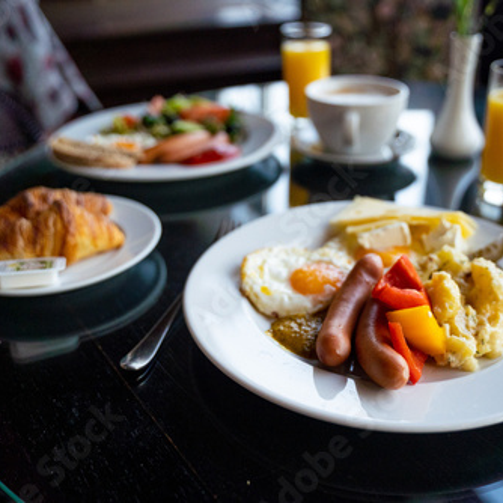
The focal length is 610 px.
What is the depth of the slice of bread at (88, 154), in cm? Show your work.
Opposite edges: (49, 146), (137, 162)
Physical span ≈ 9.0 cm
Span in pixels = √((137 - 49)² + (162 - 146)²) = 89 px
Depth = focal length × physical span / span in pixels = 610 × 9.0 / 89 = 61.7 cm
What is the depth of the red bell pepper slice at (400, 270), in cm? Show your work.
Opposite edges: (383, 278), (420, 278)
Physical span ≈ 2.3 cm
Span in pixels = 420 - 383 = 37 px
Depth = focal length × physical span / span in pixels = 610 × 2.3 / 37 = 37.9 cm
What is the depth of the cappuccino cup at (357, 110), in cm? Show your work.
Opposite edges: (305, 96), (408, 96)
Physical span ≈ 10.7 cm
Span in pixels = 408 - 305 = 103 px
Depth = focal length × physical span / span in pixels = 610 × 10.7 / 103 = 63.4 cm
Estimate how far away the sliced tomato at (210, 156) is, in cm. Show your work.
Opposite edges: (181, 161), (239, 150)
Physical span ≈ 6.2 cm
Span in pixels = √((239 - 181)² + (161 - 150)²) = 59 px
Depth = focal length × physical span / span in pixels = 610 × 6.2 / 59 = 64.1 cm
